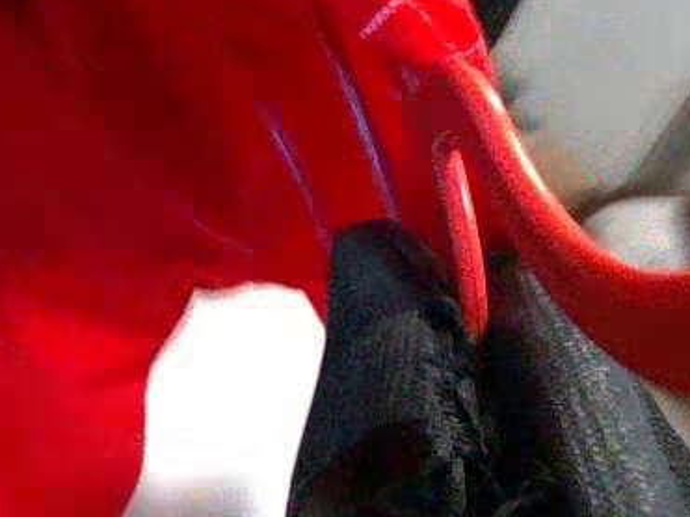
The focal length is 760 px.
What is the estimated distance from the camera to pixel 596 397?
0.202 ft

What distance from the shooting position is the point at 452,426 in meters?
0.07

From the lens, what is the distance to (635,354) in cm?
6.2

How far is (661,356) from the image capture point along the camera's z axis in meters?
0.06

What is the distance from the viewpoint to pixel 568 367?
0.06 m

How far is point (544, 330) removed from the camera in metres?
0.07

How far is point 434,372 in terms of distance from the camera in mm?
66

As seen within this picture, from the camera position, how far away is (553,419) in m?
0.06
